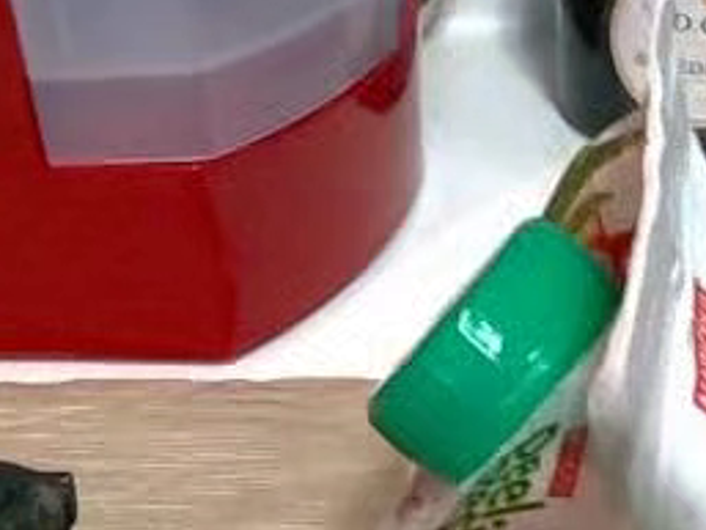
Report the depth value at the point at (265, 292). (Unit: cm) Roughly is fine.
27 cm

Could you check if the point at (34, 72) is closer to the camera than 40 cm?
yes

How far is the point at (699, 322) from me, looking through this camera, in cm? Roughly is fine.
10 cm

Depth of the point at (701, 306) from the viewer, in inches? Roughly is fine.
4 in

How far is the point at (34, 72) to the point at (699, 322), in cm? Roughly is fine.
16 cm

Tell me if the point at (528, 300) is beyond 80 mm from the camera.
yes

